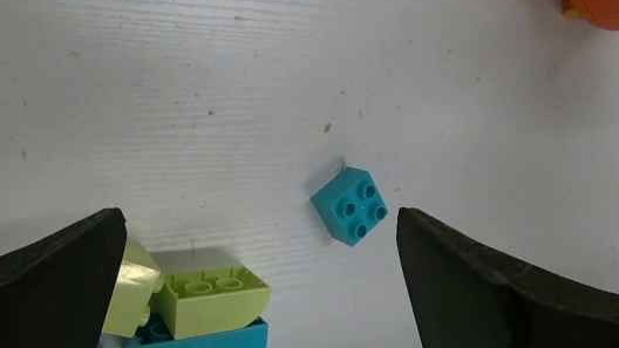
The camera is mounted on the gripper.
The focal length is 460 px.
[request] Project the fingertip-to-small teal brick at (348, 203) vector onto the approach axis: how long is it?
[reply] Roughly 0.06 meters
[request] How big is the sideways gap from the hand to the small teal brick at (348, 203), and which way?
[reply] 0.05 meters to the right
